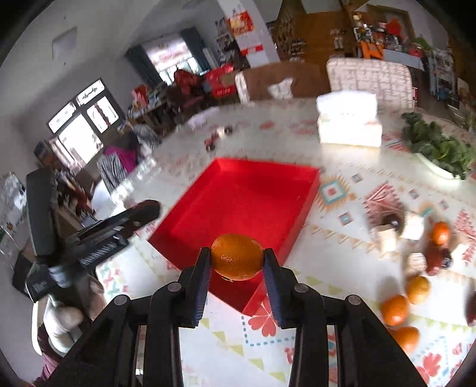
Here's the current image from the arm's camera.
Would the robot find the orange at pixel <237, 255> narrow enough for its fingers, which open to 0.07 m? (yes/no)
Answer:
yes
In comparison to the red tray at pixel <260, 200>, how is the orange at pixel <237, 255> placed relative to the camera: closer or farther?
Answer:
closer
